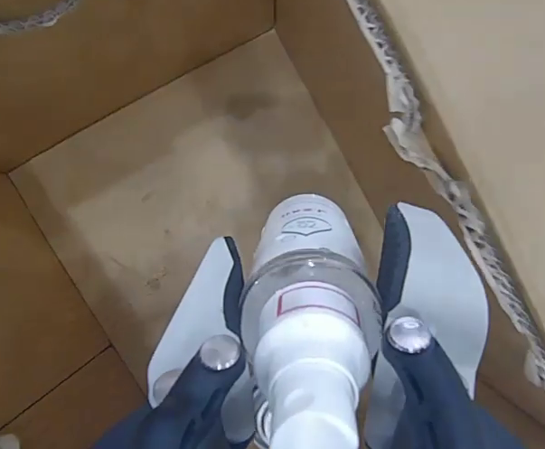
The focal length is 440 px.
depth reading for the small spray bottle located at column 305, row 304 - 9.0 cm.
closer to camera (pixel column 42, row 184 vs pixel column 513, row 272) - Pixel column 513, row 272.
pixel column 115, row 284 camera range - 33.3 cm.
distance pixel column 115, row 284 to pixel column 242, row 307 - 25.1 cm.
